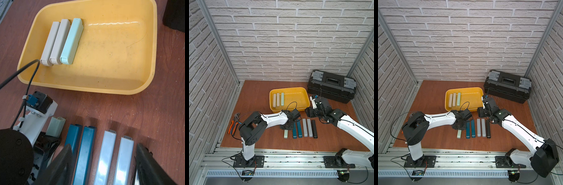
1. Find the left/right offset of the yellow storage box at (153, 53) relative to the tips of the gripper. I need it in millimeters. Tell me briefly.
94 millimeters right.
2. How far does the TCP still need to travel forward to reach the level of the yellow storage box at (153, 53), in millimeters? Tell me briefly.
Still 158 millimeters.
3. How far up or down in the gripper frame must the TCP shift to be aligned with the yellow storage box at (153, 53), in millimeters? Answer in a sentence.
Go 58 millimeters up.
